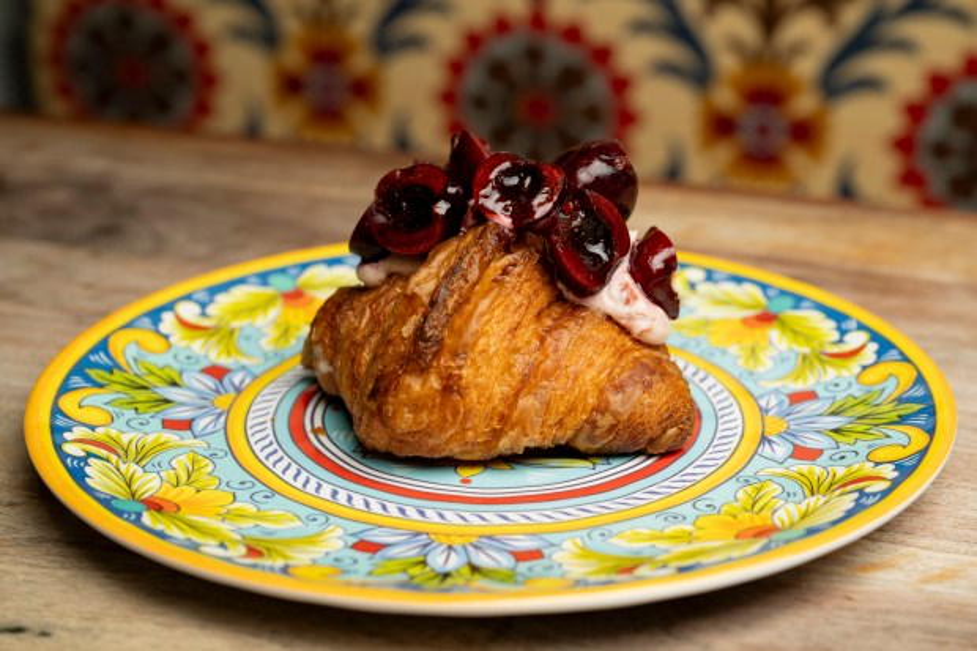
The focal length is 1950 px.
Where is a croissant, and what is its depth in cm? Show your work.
Position in the image: (492, 361)
Endpoints: (312, 330), (690, 399)
Size in pixels = √((690 - 312)² + (399 - 330)²) = 384 px
Actual size ≈ 10.7 cm
Depth = focal length · actual size / size in pixels = 1950 · 10.7 / 384 = 54.3 cm
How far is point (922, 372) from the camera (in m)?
0.58
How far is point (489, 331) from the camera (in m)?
0.54
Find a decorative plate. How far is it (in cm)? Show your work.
Position in the image: (492, 530)
Endpoints: (32, 454), (946, 454)
Size in pixels = 946 - 32 = 914 px
Actual size ≈ 25.0 cm
Depth = focal length · actual size / size in pixels = 1950 · 25.0 / 914 = 53.3 cm
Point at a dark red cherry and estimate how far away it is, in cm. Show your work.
Position in the image: (586, 241)
Endpoints: (582, 295), (590, 191)
Size in pixels = √((590 - 582)² + (295 - 191)²) = 104 px
Actual size ≈ 2.9 cm
Depth = focal length · actual size / size in pixels = 1950 · 2.9 / 104 = 54.4 cm
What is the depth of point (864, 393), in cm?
58.3
